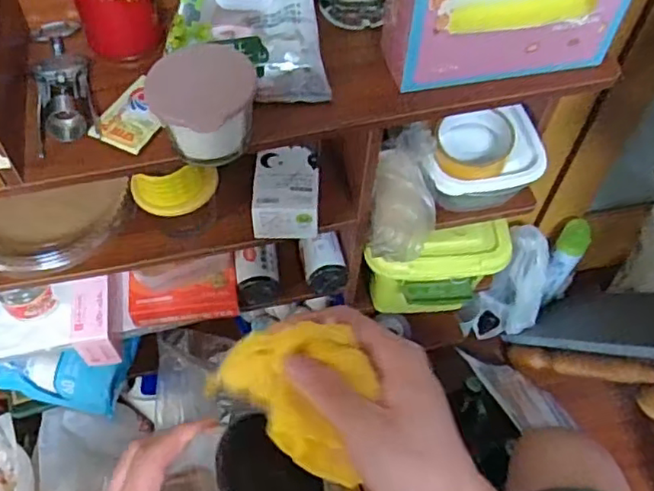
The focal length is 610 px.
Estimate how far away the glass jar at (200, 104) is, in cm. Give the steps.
Opposite edges: (201, 43), (201, 164)
Physical size ~ 10.6 cm
Size in pixels = 164 - 43 = 121 px
Depth = focal length * physical size / size in pixels = 610 * 10.6 / 121 = 53.4 cm
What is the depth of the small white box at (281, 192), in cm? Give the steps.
Opposite edges: (286, 145), (286, 239)
Physical size ~ 10.5 cm
Size in pixels = 239 - 145 = 94 px
Depth = focal length * physical size / size in pixels = 610 * 10.5 / 94 = 68.1 cm
